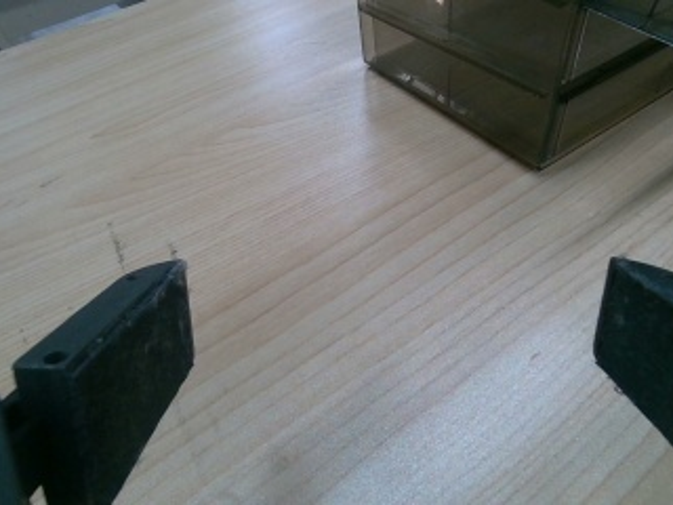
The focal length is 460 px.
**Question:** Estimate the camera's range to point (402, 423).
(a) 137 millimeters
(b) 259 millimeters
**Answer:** a

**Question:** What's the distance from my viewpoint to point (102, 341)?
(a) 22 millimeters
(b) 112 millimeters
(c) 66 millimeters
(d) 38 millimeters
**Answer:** c

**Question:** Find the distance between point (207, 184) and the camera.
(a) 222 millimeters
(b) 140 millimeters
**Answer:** a

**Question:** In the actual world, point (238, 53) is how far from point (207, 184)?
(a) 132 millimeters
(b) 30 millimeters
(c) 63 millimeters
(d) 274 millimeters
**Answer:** a

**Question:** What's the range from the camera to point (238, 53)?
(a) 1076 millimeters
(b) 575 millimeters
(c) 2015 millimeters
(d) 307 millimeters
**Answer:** d

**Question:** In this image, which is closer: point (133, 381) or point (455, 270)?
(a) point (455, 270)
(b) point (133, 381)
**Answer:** b

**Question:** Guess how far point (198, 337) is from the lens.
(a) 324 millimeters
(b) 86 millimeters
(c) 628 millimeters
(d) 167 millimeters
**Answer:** d

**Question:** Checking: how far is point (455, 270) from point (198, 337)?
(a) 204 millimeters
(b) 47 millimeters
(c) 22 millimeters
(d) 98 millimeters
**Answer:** d

